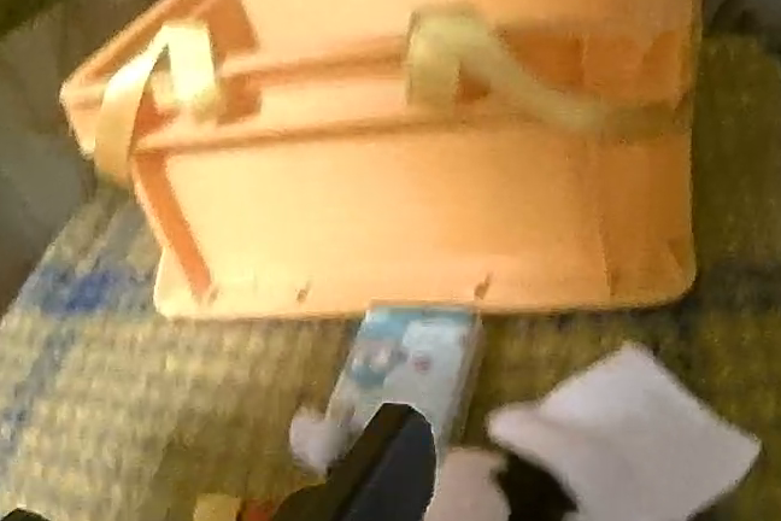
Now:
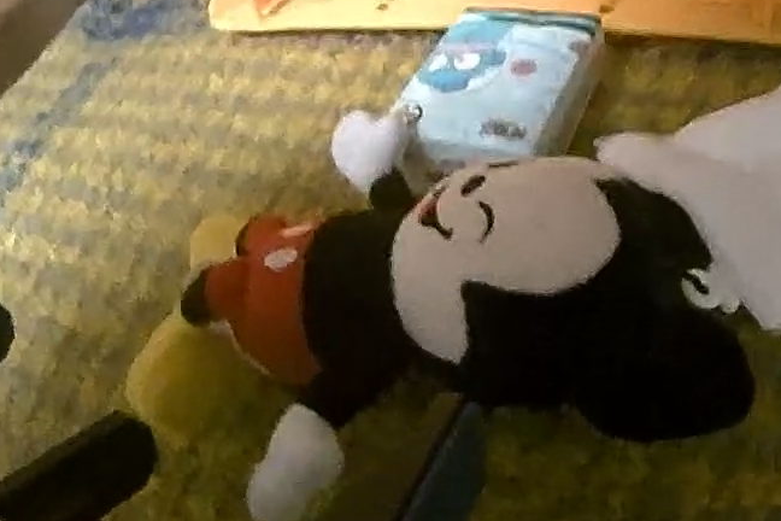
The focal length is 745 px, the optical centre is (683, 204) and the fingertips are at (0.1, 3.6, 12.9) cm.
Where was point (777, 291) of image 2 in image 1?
out of view
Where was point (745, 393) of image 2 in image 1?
out of view
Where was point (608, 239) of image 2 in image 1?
[502, 516]
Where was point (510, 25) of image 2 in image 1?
[407, 322]
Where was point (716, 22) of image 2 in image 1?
[568, 294]
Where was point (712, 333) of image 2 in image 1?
out of view
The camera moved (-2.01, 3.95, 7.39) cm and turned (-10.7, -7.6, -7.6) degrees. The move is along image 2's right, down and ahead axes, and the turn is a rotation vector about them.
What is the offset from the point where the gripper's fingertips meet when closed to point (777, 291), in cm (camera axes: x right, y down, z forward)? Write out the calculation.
Same point in image 1: out of view, so can't triangulate
Estimated depth ≈ 18.3 cm
Right of the camera = (x - centre x) * depth / focal length = (777 - 683) * 18.3 / 745 = 2.3 cm
Down from the camera = (y - centre y) * depth / focal length = (291 - 204) * 18.3 / 745 = 2.1 cm
Offset = (right, down, depth) - fingertips = (2.3, 2.1, 18.3) - (0.1, 3.6, 12.9) = (2.2, -1.5, 5.4) cm
Between the fingers? no
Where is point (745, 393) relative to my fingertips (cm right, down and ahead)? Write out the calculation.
Same point in image 1: out of view, so can't triangulate
Estimated depth ≈ 14.1 cm
Right of the camera = (x - centre x) * depth / focal length = (745 - 683) * 14.1 / 745 = 1.2 cm
Down from the camera = (y - centre y) * depth / focal length = (393 - 204) * 14.1 / 745 = 3.6 cm
Offset = (right, down, depth) - fingertips = (1.2, 3.6, 14.1) - (0.1, 3.6, 12.9) = (1.1, 0.0, 1.2) cm
Between the fingers? maybe
